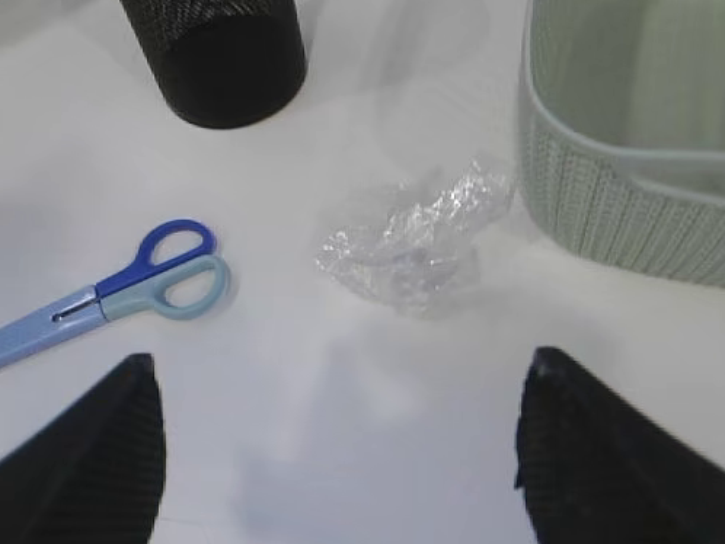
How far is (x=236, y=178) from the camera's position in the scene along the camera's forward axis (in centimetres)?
34.5

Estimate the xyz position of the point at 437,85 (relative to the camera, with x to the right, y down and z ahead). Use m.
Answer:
(0.039, -0.097, 0.365)

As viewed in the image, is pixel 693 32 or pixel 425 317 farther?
pixel 693 32

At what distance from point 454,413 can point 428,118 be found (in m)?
0.151

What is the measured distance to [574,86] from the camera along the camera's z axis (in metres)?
0.353

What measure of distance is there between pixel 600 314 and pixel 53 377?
22.6 centimetres

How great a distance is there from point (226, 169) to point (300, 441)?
0.142m

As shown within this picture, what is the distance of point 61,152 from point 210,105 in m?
0.085

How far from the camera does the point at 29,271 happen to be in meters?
0.329

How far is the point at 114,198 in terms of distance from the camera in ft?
1.134

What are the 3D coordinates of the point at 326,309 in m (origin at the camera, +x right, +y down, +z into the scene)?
(-0.015, 0.016, 0.304)

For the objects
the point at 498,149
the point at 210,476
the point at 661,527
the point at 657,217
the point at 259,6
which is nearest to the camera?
the point at 661,527

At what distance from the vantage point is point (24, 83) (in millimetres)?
393

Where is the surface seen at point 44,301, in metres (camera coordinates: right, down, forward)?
(-0.143, 0.013, 0.320)

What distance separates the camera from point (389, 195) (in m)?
0.332

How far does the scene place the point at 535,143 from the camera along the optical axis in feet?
0.823

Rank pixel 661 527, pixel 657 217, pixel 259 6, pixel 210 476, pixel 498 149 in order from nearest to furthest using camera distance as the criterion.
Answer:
pixel 661 527
pixel 657 217
pixel 210 476
pixel 259 6
pixel 498 149

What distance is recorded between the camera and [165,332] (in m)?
0.306

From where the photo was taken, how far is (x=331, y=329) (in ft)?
0.983

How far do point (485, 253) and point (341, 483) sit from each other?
0.371 feet

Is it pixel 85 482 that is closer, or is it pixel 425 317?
pixel 85 482

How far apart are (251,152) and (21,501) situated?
0.950 ft

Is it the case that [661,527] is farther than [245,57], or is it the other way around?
[245,57]
